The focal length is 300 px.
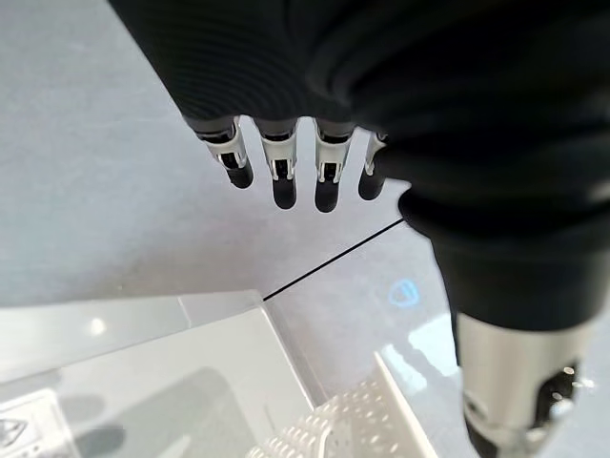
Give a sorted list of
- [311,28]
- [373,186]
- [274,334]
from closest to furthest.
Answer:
1. [311,28]
2. [373,186]
3. [274,334]

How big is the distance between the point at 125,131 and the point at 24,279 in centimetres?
31.4

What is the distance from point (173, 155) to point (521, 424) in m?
0.59

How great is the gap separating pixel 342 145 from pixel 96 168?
0.58 m

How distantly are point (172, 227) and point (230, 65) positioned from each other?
0.51 metres

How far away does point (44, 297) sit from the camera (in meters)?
0.52

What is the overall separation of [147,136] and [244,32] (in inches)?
23.03

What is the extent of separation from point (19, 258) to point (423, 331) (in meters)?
0.71

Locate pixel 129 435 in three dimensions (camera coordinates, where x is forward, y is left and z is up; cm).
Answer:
(17.6, 10.6, -11.1)

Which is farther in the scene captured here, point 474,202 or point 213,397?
point 213,397

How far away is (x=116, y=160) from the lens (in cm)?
53.9

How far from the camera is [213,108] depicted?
7.7cm

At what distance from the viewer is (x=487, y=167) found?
52 millimetres

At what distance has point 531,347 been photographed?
6.7cm

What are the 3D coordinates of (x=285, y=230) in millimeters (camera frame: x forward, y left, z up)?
(517, 43, 28)

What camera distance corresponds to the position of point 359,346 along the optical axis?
0.49 metres

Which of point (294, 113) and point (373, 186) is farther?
point (373, 186)

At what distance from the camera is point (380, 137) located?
0.239 ft

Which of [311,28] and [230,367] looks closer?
[311,28]

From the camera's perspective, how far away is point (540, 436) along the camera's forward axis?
0.252 feet

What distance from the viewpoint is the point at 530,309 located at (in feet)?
0.21

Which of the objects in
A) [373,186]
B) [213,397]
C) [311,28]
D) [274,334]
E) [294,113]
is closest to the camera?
[311,28]

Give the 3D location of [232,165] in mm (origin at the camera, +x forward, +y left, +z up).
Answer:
(140, 37, 38)
